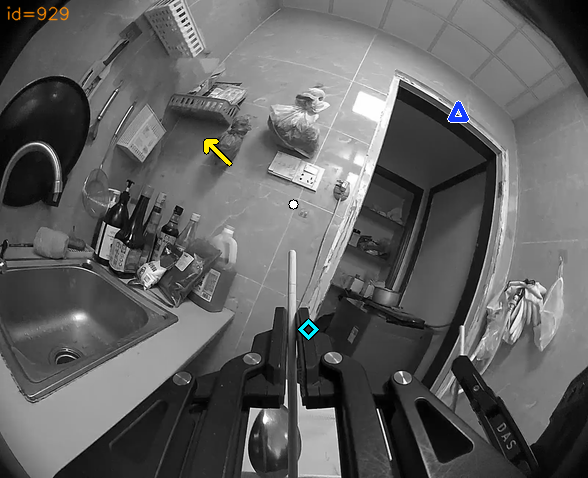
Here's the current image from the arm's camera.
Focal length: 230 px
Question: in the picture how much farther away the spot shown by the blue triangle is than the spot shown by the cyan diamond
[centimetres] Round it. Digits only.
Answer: 61

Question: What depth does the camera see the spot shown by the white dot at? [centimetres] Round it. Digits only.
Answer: 71

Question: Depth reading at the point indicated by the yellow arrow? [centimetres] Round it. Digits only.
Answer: 71

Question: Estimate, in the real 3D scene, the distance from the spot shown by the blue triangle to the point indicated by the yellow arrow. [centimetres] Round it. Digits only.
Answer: 119

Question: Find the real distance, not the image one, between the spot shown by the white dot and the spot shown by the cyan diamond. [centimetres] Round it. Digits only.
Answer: 64

